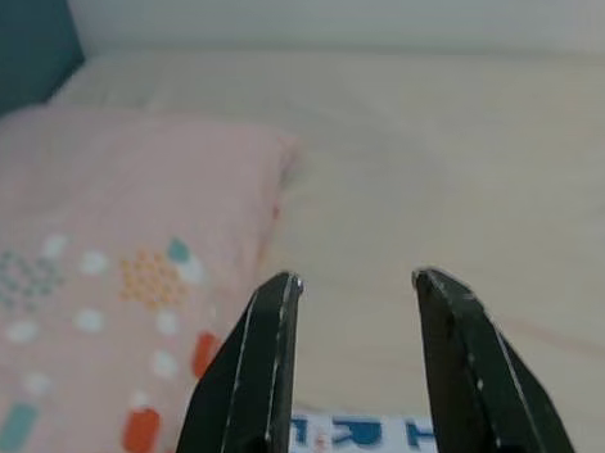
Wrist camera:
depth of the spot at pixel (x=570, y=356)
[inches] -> about 19.1 in
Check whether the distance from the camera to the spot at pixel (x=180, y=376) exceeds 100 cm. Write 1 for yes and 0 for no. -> 0
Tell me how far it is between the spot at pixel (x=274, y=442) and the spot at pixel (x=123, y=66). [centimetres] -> about 94.5 cm
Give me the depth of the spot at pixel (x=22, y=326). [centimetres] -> about 37.7 cm
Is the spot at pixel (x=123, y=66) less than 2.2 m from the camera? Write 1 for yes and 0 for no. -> 1
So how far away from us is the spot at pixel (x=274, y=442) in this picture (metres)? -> about 0.071 m
